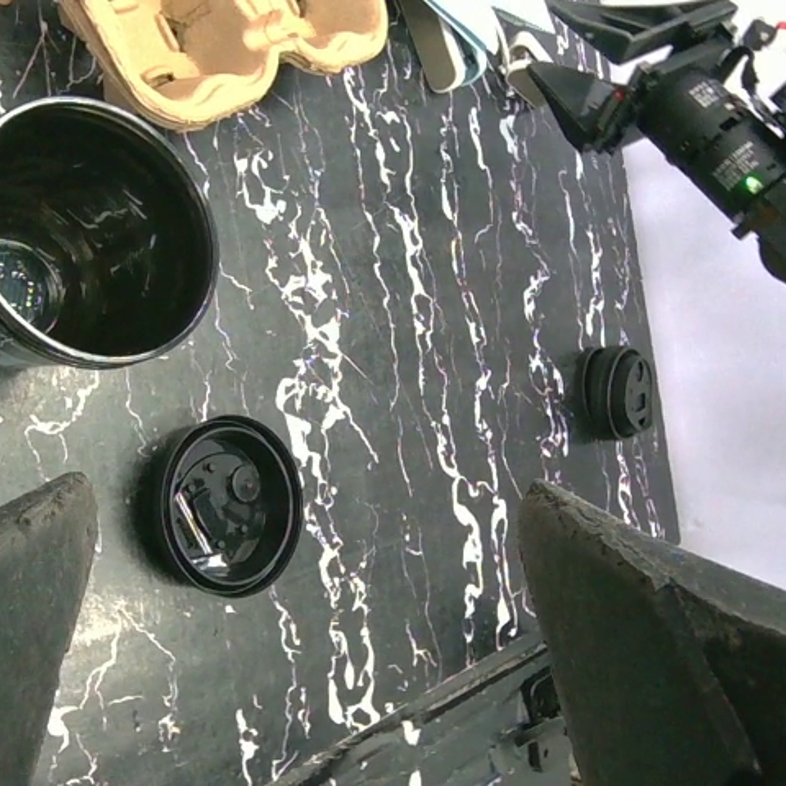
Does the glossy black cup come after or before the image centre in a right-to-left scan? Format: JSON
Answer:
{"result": "after"}
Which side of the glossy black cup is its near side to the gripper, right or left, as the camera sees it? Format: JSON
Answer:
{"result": "right"}
